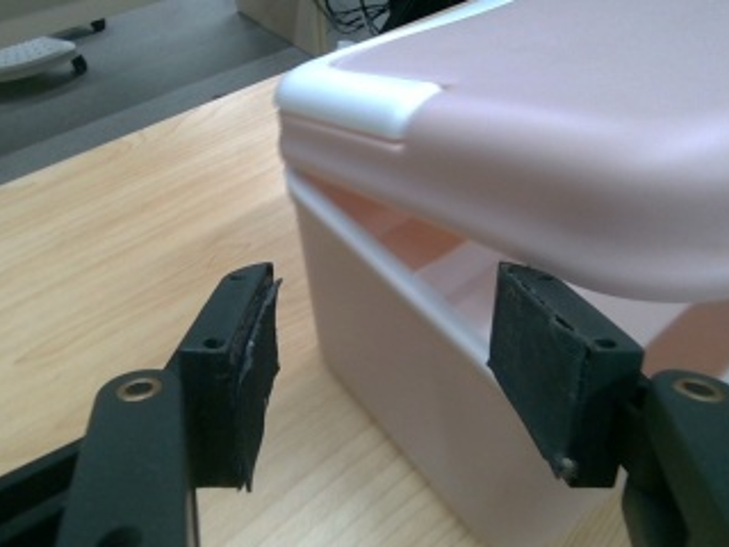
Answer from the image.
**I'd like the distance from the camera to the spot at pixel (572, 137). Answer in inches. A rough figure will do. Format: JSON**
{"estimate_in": 4}

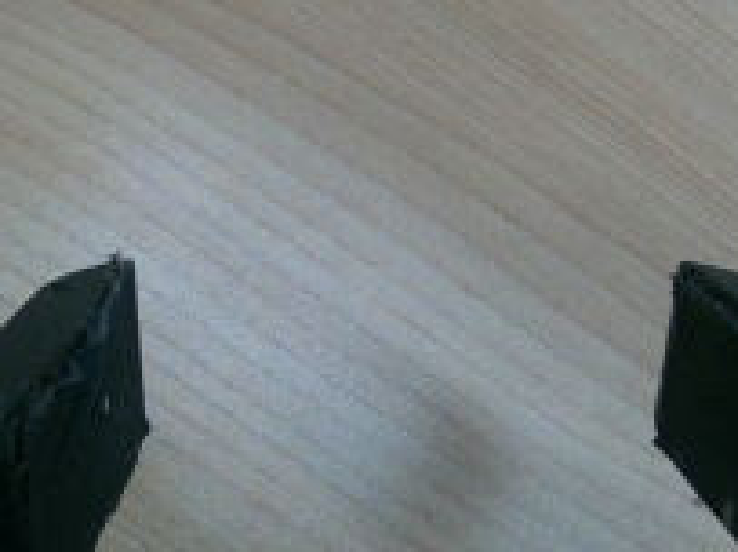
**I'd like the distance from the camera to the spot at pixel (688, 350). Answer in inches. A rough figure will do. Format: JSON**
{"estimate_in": 4}

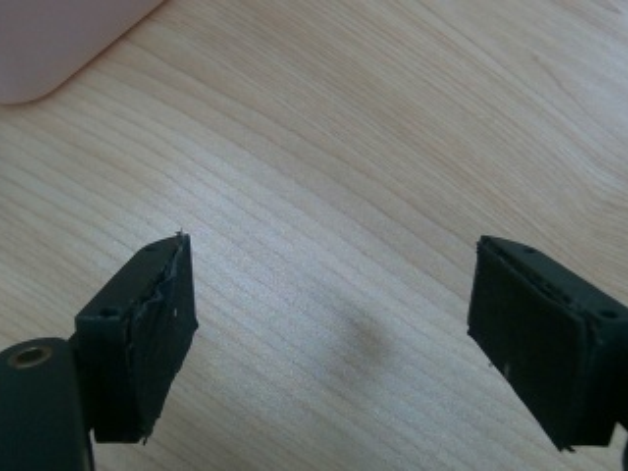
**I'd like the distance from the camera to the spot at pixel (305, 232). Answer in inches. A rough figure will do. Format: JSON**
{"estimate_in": 6}

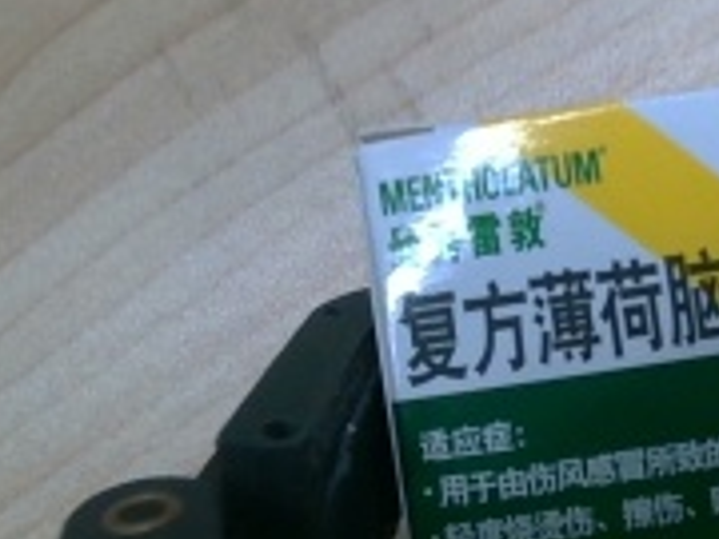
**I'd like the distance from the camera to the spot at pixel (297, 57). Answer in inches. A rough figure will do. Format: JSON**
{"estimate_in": 5}

